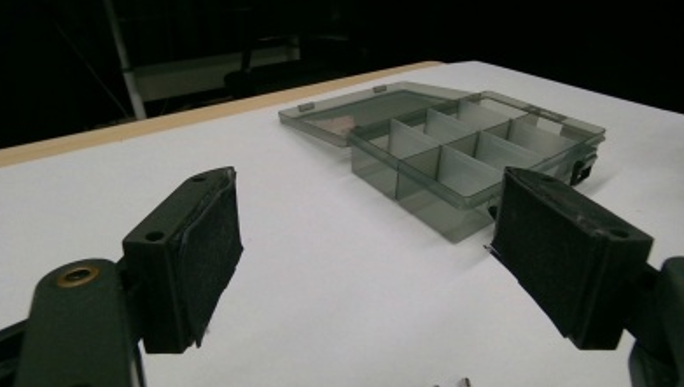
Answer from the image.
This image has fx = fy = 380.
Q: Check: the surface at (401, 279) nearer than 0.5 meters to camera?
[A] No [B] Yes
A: [B]
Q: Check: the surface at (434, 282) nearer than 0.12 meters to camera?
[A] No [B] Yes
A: [A]
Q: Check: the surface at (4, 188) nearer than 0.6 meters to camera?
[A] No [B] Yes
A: [B]
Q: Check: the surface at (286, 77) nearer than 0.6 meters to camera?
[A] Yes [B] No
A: [B]
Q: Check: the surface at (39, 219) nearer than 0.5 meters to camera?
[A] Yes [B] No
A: [A]
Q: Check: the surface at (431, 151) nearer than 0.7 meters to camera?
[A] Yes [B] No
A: [A]
